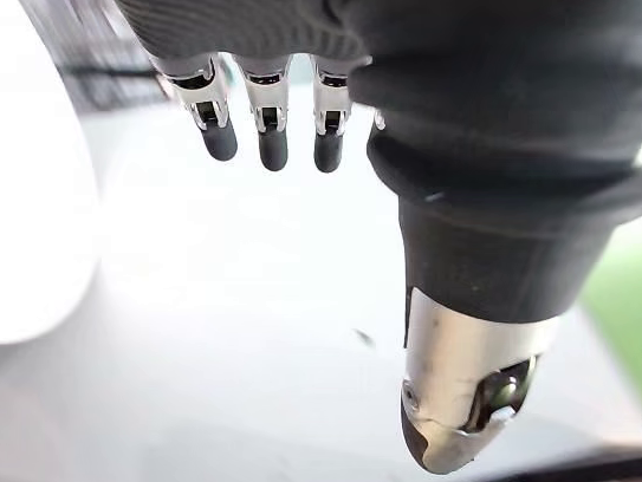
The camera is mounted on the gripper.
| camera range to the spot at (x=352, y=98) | 7.8 centimetres |
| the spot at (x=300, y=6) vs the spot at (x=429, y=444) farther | the spot at (x=429, y=444) |
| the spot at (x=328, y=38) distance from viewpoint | 7.8 centimetres |
